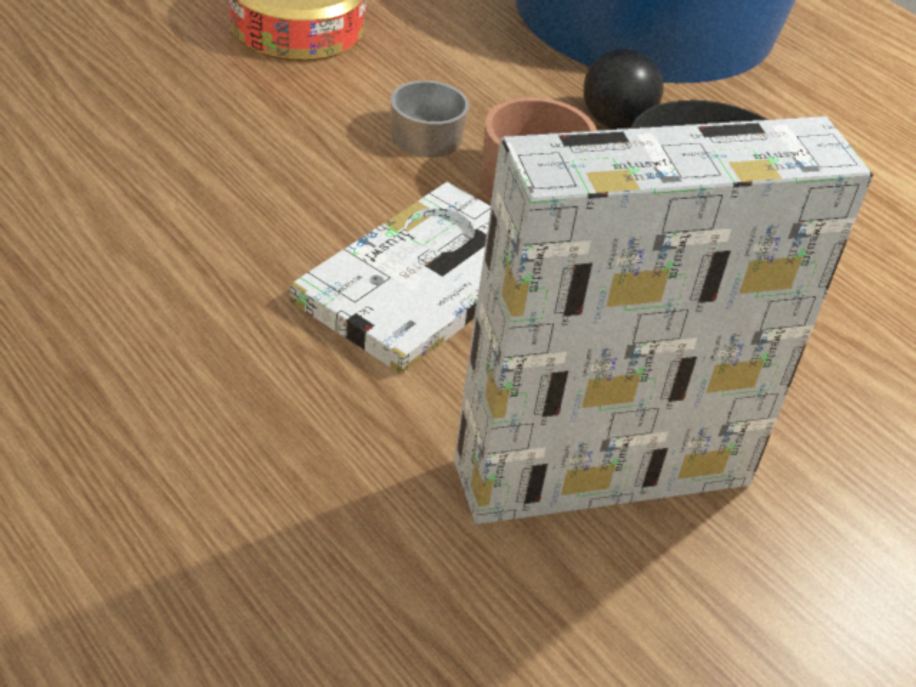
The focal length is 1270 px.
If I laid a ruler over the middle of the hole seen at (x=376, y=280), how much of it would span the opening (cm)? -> 0.8 cm.
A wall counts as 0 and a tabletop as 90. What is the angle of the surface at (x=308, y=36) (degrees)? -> 0°.
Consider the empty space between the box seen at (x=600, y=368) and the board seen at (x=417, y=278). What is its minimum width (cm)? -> 5.7 cm.
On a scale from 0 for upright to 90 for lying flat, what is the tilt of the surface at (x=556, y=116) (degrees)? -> 2°.
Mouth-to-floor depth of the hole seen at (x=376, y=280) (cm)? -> 0.5 cm.
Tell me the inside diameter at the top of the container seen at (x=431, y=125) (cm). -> 4.1 cm.
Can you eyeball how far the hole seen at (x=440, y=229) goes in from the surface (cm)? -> 0.5 cm.
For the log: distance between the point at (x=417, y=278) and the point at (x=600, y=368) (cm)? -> 16.7 cm.
